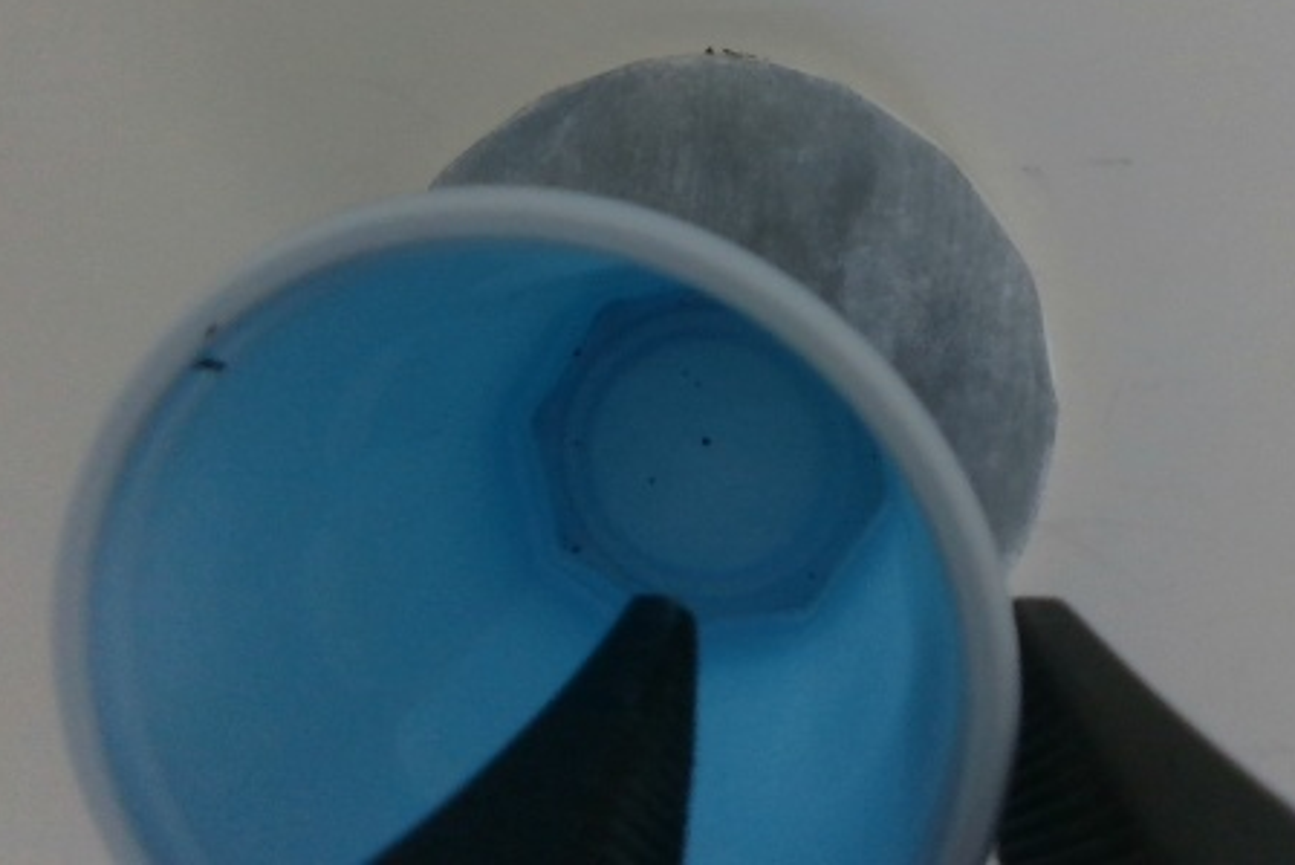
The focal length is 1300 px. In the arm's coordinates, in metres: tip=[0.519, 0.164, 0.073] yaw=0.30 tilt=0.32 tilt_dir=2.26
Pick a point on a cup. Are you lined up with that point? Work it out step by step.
Cup: at (513, 415)
Where the gripper would land: (856, 614)
Gap right in the picture ≈ -0.041 m
Gap up in the picture ≈ 0.023 m
Picture right, in the arm's axes = (cos(yaw), sin(yaw)) = (cos(0.30), sin(0.30)) = (0.955, 0.296)
Picture up, in the arm's axes = (-sin(yaw), cos(yaw)) = (-0.296, 0.955)
Move = gap right * picture right + gap up * picture up = -0.041 * (0.955, 0.296) + 0.023 * (-0.296, 0.955) = (-0.046, 0.010) m
New position = tip + move = (0.519, 0.164) + (-0.046, 0.010) = (0.473, 0.174) m
Distance to move = sqrt((-0.046)^2 + 0.010^2) = 0.047 m
Lined up (within 0.02 m)? 0.047 >= 0.02, so no
